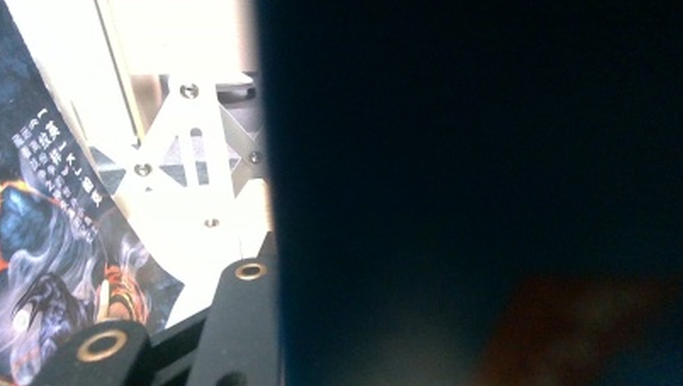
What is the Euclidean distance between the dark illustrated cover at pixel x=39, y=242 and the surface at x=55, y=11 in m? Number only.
1.292
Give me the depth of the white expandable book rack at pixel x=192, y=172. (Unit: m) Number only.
0.233
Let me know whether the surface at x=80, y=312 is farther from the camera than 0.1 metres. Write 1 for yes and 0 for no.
1
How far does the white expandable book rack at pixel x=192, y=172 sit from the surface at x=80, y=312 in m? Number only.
0.096
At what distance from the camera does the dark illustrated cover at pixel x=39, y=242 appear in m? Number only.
0.156
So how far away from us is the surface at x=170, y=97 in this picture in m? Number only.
0.203
